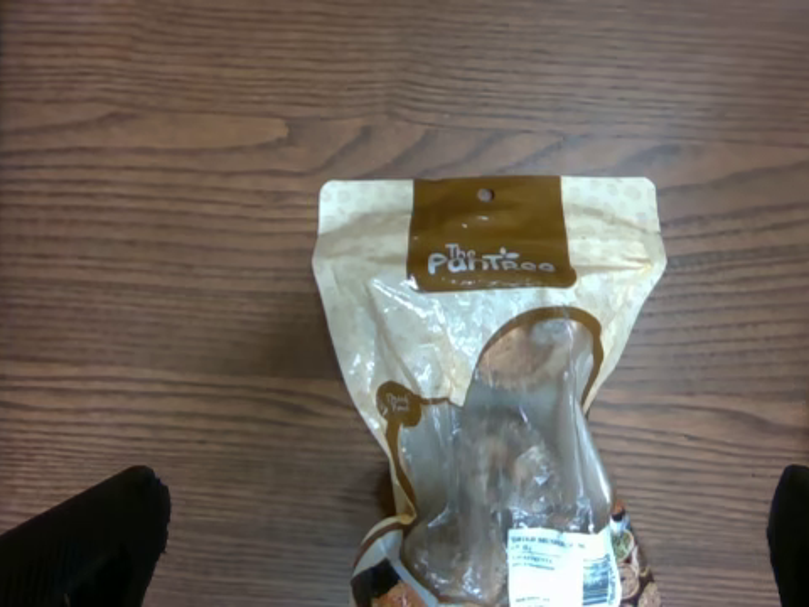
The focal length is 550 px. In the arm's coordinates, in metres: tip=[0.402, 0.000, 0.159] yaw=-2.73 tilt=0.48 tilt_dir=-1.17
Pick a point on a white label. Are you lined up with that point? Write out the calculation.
White label: pixel (562, 564)
Spot straight below the gripper: (452, 391)
Offset right in the picture ≈ 0.047 m
Offset up in the picture ≈ -0.073 m
Picture right, in the arm's axes = (cos(yaw), sin(yaw)) = (cos(-2.73), sin(-2.73)) = (-0.916, -0.400)
Picture up, in the arm's axes = (-sin(yaw), cos(yaw)) = (0.400, -0.916)
Move = offset right × picture right + offset up × picture up = 0.047 × (-0.916, -0.400) + (-0.073) × (0.400, -0.916) = (-0.072, 0.048) m
Goal = tip + move = (0.402, 0.000) + (-0.072, 0.048) = (0.330, 0.048) m
Distance to move = √((-0.072)² + 0.048²) = 0.087 m
Lined up (within 0.02 m)? 0.087 ≥ 0.02, so no
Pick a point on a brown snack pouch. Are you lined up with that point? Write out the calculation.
Brown snack pouch: pixel (486, 275)
Spot straight below the gripper: (452, 391)
Offset right in the picture ≈ 0.013 m
Offset up in the picture ≈ 0.048 m
Picture right, in the arm's axes = (cos(yaw), sin(yaw)) = (cos(-2.73), sin(-2.73)) = (-0.916, -0.400)
Picture up, in the arm's axes = (-sin(yaw), cos(yaw)) = (0.400, -0.916)
Move = offset right × picture right + offset up × picture up = 0.013 × (-0.916, -0.400) + 0.048 × (0.400, -0.916) = (0.007, -0.049) m
Goal = tip + move = (0.402, 0.000) + (0.007, -0.049) = (0.409, -0.049) m
Distance to move = √(0.007² + (-0.049)²) = 0.049 m
Lined up (within 0.02 m)? 0.049 ≥ 0.02, so no
